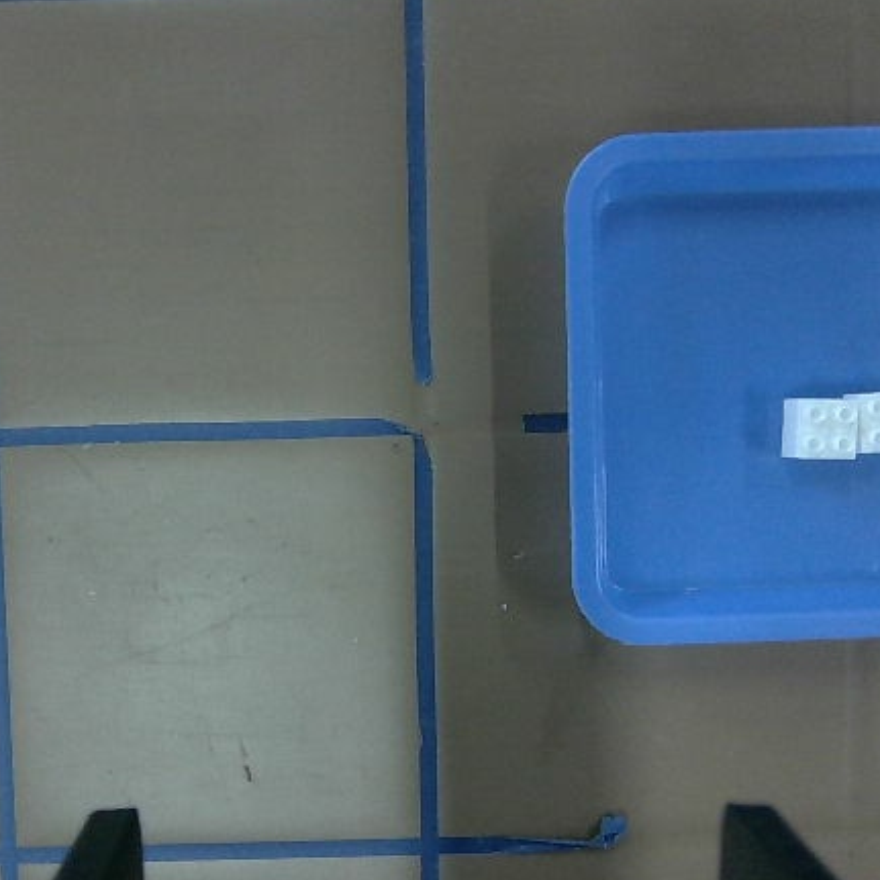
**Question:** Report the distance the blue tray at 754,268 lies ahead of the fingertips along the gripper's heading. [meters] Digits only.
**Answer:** 0.378

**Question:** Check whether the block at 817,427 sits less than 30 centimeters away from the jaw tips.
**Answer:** No

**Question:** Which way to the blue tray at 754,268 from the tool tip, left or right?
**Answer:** right

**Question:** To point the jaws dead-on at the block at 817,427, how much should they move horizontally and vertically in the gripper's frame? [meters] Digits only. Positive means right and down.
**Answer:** (0.228, -0.045)

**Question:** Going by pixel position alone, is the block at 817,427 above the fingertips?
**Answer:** Yes

